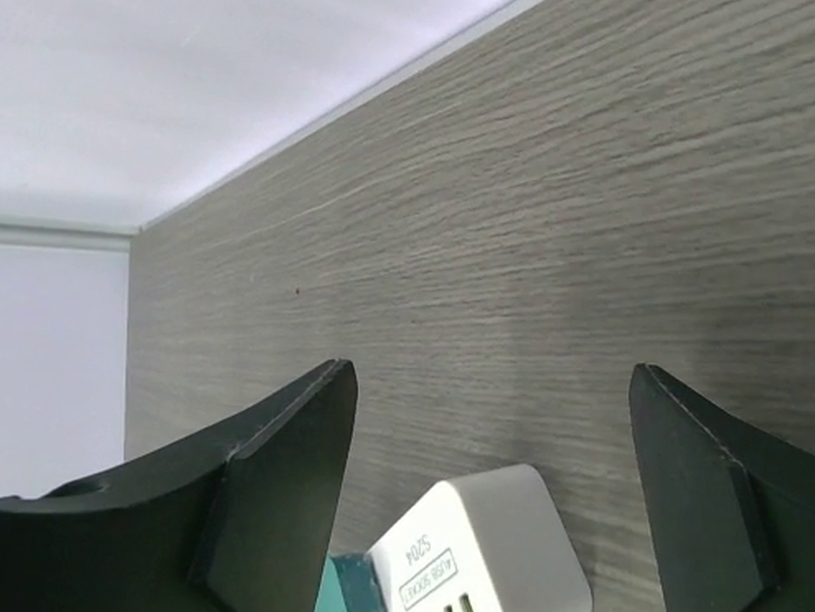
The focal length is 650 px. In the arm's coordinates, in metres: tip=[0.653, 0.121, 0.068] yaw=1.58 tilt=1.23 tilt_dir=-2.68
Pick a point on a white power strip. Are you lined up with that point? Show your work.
White power strip: pixel (484, 583)
Spot straight below the gripper: (607, 374)
Error right in the image ≈ -0.018 m
Error up in the image ≈ -0.053 m
Image right, in the arm's axes = (cos(yaw), sin(yaw)) = (cos(1.58), sin(1.58)) = (-0.009, 1.000)
Image up, in the arm's axes = (-sin(yaw), cos(yaw)) = (-1.000, -0.009)
Move = error right · image right + error up · image up = -0.018 · (-0.009, 1.000) + (-0.053) · (-1.000, -0.009) = (0.053, -0.018) m
New position = tip + move = (0.653, 0.121) + (0.053, -0.018) = (0.706, 0.103) m
Length of the move = √(0.053² + (-0.018)²) = 0.056 m
Lined up (within 0.02 m)? 0.056 ≥ 0.02, so no
